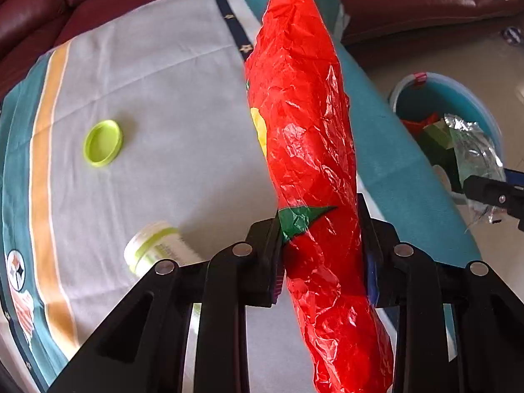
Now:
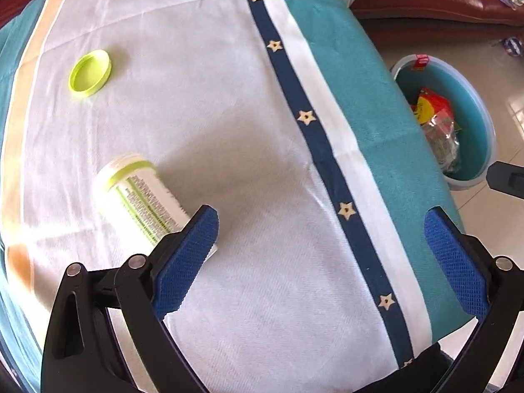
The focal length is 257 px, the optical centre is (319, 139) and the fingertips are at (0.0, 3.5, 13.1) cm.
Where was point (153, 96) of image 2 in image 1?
[166, 161]
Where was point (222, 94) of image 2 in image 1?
[229, 153]
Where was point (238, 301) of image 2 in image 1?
[267, 337]
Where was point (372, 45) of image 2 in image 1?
[367, 78]
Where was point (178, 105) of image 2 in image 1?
[190, 167]
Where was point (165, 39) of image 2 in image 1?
[168, 102]
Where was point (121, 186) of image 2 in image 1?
[151, 253]
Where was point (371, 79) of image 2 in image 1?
[369, 115]
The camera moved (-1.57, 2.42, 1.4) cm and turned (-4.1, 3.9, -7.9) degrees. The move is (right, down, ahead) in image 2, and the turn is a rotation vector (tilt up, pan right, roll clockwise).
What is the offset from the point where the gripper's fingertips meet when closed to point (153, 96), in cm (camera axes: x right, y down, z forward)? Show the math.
Same point in image 1: (166, 161)
Lens distortion: too large to triangulate
Depth by eye ≈ 20.2 cm
Right of the camera ≈ -15.4 cm
Down from the camera ≈ -4.0 cm
Offset = (right, down, depth) − fingertips = (-15.4, -4.0, 20.2) − (0.0, 3.5, 13.1) = (-15.4, -7.5, 7.1) cm
Between the fingers? no
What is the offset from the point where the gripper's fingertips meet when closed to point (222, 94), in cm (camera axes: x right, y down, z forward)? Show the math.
Same point in image 1: (229, 153)
Lens distortion: too large to triangulate
Depth by eye ≈ 22.1 cm
Right of the camera ≈ -8.8 cm
Down from the camera ≈ -4.1 cm
Offset = (right, down, depth) − fingertips = (-8.8, -4.1, 22.1) − (0.0, 3.5, 13.1) = (-8.8, -7.6, 9.0) cm
Between the fingers? no
